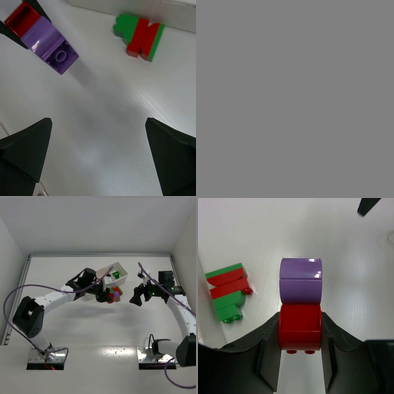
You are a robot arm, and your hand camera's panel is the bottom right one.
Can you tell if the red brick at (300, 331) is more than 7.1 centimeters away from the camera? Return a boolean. true
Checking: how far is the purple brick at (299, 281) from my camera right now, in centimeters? 11.9 centimeters
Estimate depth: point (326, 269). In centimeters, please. 32.7 centimeters
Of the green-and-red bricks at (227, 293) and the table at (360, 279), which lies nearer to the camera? the green-and-red bricks
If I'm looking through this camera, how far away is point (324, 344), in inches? 3.8 inches
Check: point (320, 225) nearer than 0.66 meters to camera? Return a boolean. true
